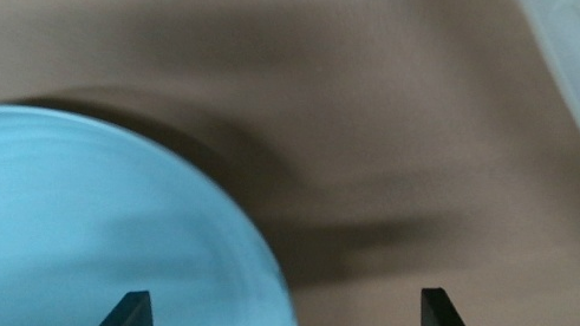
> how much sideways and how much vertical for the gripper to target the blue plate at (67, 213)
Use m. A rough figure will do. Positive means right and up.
(-0.09, 0.02)
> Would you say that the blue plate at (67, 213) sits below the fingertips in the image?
no
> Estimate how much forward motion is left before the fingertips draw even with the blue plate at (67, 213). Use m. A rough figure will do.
0.03
